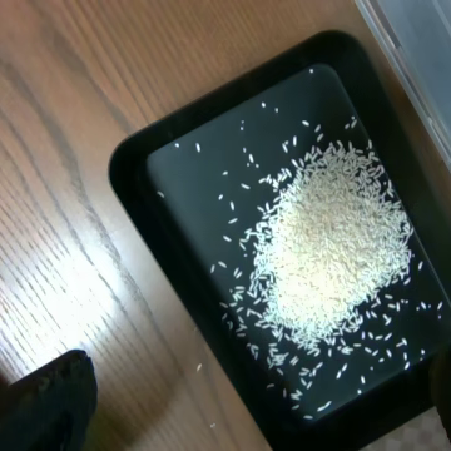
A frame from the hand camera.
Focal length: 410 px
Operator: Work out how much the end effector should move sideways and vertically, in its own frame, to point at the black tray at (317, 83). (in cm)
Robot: 4.2 cm to the right and 3.5 cm up.
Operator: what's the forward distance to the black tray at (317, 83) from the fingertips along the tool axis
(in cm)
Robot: About 24.5 cm.
